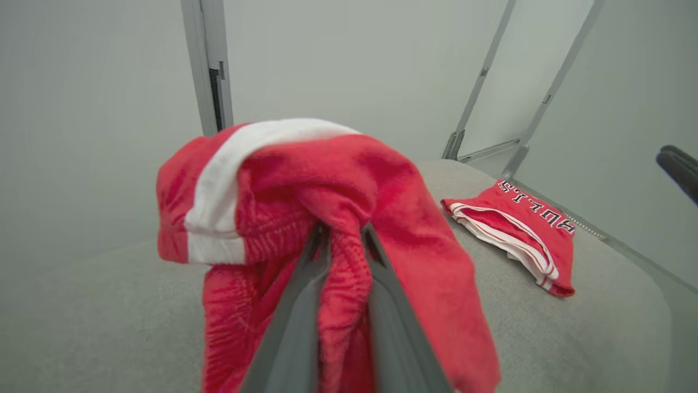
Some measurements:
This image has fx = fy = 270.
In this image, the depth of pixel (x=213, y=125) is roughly 57.6 centimeters.
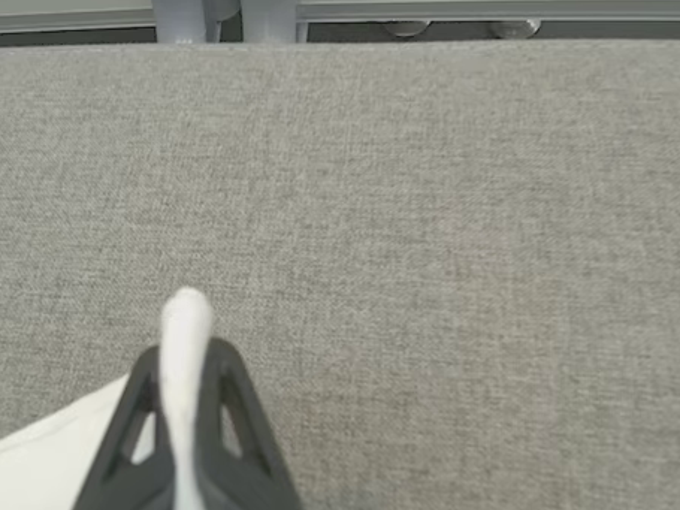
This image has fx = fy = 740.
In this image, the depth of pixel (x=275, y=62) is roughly 20.8 centimeters.
